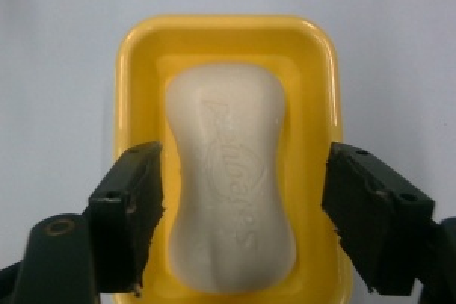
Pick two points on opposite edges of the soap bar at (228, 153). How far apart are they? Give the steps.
Physical size ≈ 8.8 cm
Endpoints: (227, 62), (232, 292)
Size in the image = √((232 − 227)² + (292 − 62)²) = 230 px
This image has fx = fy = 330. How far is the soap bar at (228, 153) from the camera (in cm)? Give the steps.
Depth = focal length × physical size / size in the image = 330 × 8.8 / 230 = 12.6 cm
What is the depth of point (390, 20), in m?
0.179
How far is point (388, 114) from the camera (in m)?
0.172
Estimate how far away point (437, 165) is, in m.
0.169
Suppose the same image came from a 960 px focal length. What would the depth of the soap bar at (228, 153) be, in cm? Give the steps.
Depth = focal length × physical size / size in the image = 960 × 8.8 / 230 = 36.7 cm
